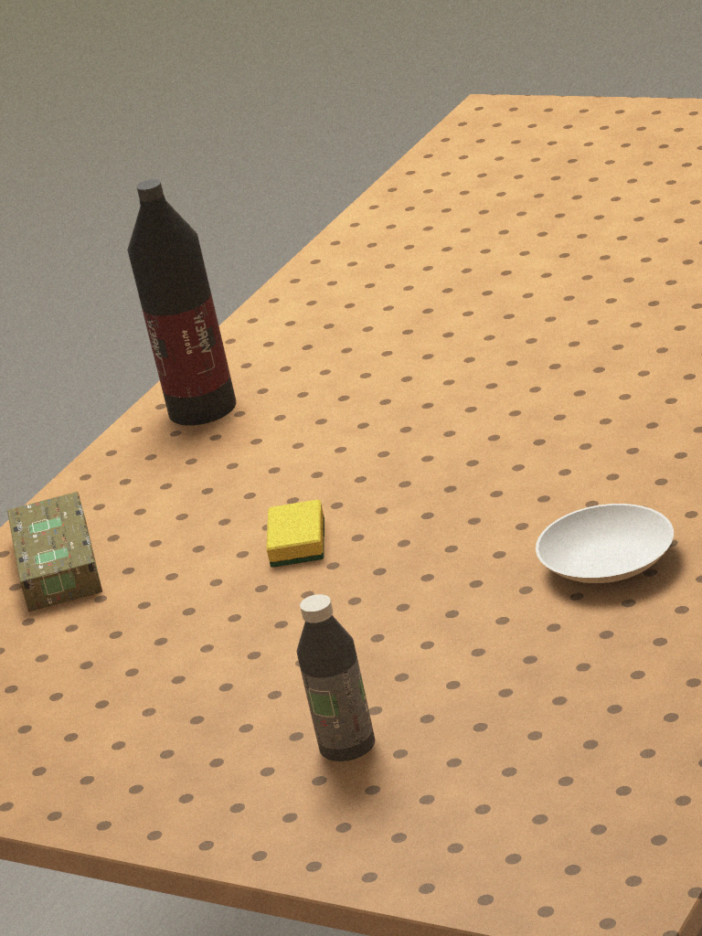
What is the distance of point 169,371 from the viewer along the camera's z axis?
313.7 centimetres

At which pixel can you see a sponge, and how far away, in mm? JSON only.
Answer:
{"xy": [295, 533], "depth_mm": 2835}

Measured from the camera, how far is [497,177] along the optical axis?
12.052 feet

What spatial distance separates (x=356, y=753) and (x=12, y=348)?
2.68m

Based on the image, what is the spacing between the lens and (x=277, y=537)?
2.83 meters

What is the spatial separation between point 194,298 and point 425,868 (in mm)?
1002

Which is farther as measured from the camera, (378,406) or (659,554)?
(378,406)

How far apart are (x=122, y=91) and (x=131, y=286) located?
3.867 feet

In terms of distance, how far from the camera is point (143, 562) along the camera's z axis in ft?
9.49

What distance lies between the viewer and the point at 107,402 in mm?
4736

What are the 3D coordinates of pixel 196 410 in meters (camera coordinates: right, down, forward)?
(-0.192, -0.071, 3.157)

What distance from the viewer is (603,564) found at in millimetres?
2701

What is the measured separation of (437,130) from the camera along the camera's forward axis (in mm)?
3877

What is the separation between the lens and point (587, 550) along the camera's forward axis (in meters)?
2.73

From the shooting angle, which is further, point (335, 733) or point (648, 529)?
point (648, 529)

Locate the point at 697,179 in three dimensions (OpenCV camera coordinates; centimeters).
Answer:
(48.6, -40.4, 353.8)

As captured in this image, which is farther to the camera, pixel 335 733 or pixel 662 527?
pixel 662 527

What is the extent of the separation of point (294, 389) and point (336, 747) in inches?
32.23

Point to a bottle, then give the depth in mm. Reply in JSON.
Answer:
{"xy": [179, 312], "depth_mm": 3091}
